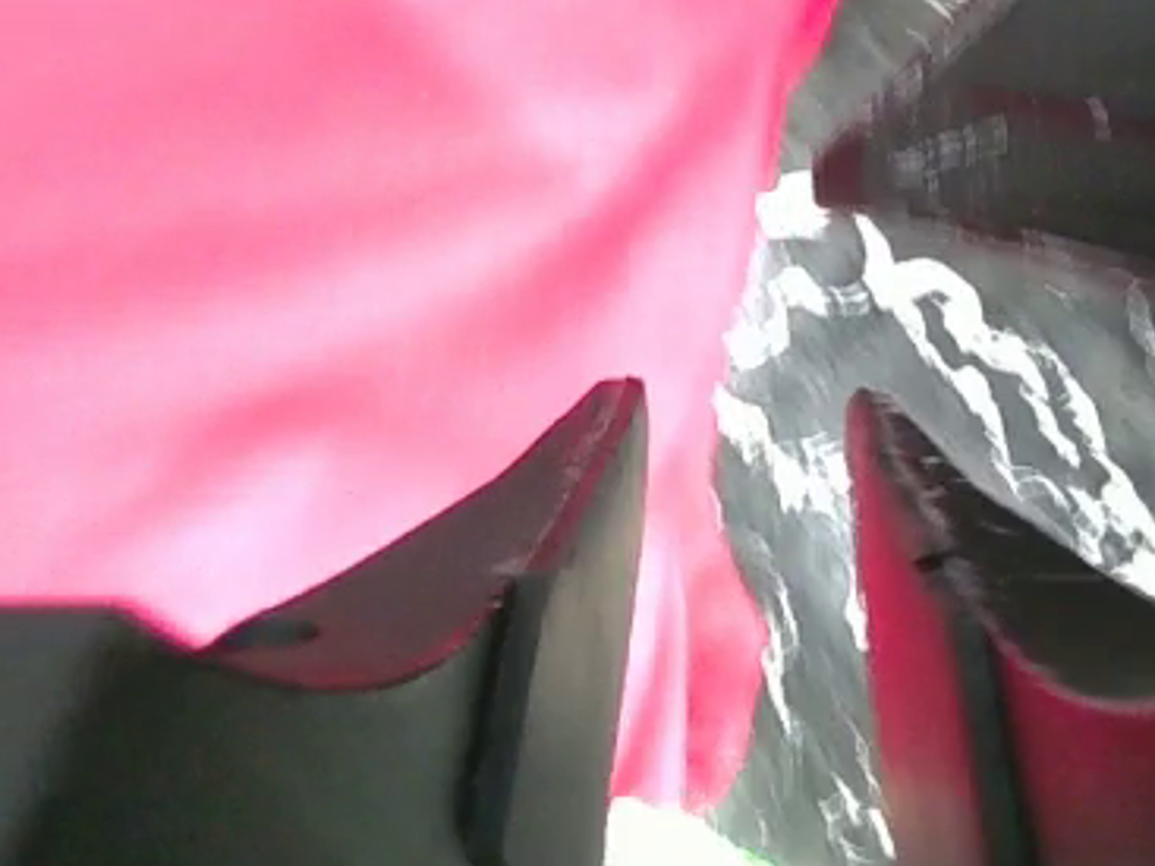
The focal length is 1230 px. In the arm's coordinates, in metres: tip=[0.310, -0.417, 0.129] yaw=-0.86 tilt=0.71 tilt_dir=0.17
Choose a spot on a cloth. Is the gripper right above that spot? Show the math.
Cloth: pixel (234, 146)
Spot straight below the gripper: (546, 232)
Offset right in the image ≈ -0.053 m
Offset up in the image ≈ 0.019 m
Image right, in the arm's axes = (cos(yaw), sin(yaw)) = (cos(-0.86), sin(-0.86)) = (0.652, -0.758)
Image up, in the arm's axes = (-sin(yaw), cos(yaw)) = (0.758, 0.652)
Move = offset right · image right + offset up · image up = -0.053 · (0.652, -0.758) + 0.019 · (0.758, 0.652) = (-0.020, 0.053) m
Target = tip + move = (0.310, -0.417) + (-0.020, 0.053) = (0.290, -0.364) m
Length of the move = √((-0.020)² + 0.053²) = 0.057 m
Lined up (within 0.02 m)? 0.057 ≥ 0.02, so no
